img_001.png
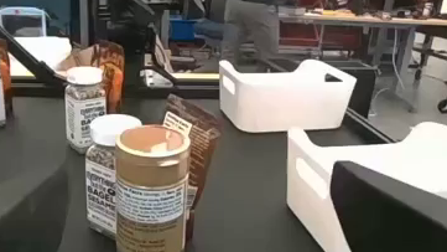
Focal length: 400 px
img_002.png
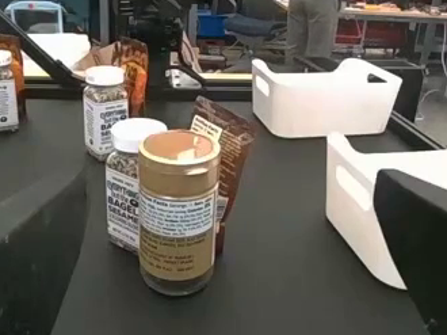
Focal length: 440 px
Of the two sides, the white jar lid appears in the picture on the left.
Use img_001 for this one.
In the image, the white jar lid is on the left.
